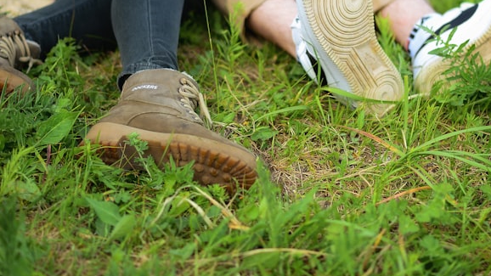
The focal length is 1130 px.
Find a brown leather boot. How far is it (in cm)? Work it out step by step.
Pixel: (170, 130)
Endpoints: (115, 104), (255, 172)
Span in the image = √((255 - 115)² + (172 - 104)²) = 156 px
Actual span ≈ 20.0 cm
Distance = focal length · actual span / span in the image = 1130 · 20.0 / 156 = 144.9 cm
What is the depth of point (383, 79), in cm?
165.1
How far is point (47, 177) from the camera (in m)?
1.46
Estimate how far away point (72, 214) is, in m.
1.42
